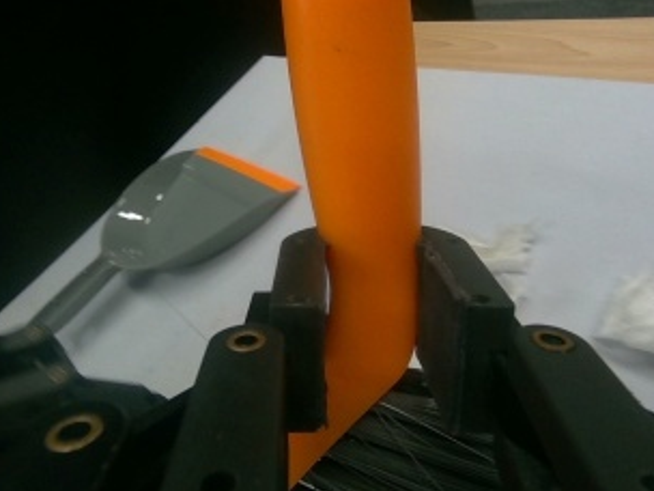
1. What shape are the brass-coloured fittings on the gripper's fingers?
Round, like rings.
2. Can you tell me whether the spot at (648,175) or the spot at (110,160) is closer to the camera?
The spot at (648,175).
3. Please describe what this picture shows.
A black gripper holds an orange-handled brush above a white surface on which a dustpan and some crumpled white pieces lie.
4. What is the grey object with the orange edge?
It is a dustpan.
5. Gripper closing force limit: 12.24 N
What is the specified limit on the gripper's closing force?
The gripper's closing force limit is 12.24 N.
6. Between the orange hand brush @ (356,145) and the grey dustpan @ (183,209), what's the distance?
My estimate is 398 mm.
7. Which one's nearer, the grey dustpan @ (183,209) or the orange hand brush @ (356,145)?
That's the orange hand brush.
